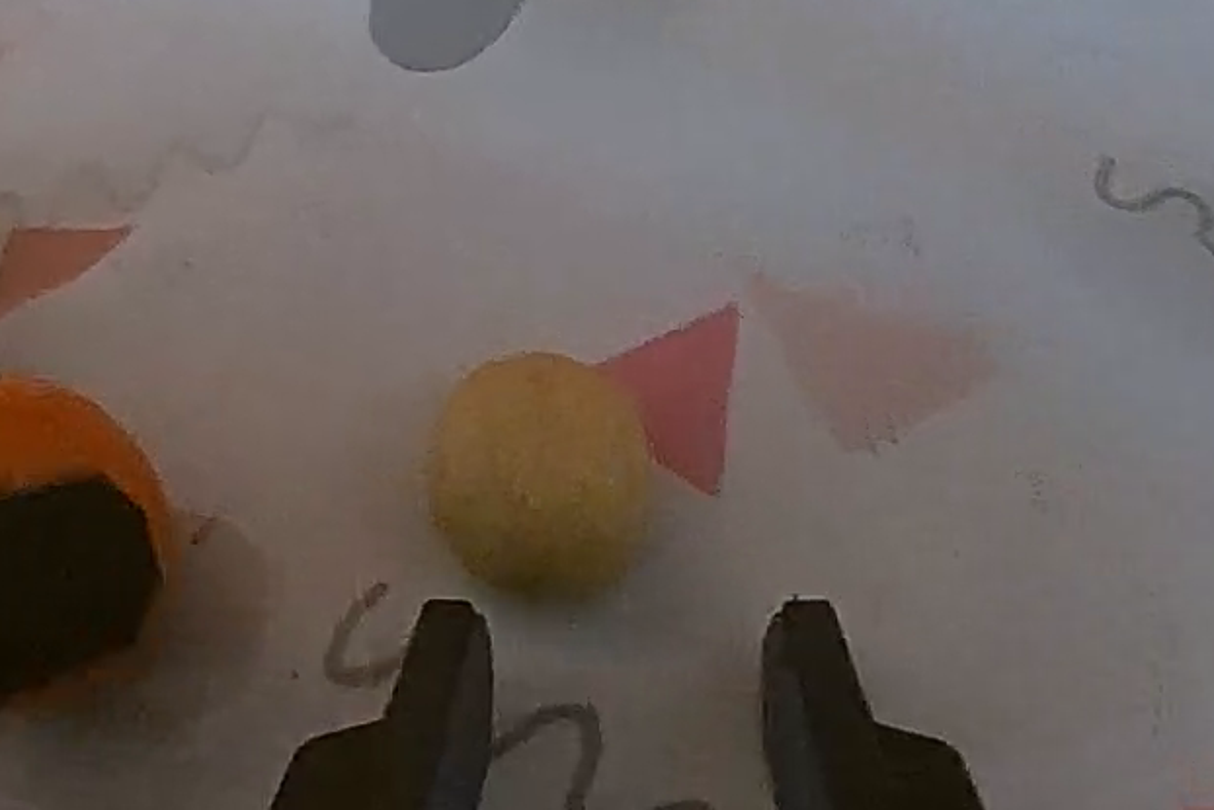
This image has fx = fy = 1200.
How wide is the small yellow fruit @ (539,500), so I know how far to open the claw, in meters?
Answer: 0.026 meters, roughly.
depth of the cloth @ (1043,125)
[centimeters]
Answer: Somewhere near 16.8 centimeters.
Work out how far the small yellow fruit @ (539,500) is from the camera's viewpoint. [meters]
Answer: 0.125 meters, roughly.
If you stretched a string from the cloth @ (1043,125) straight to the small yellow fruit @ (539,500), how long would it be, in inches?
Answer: 3.8 inches or so.
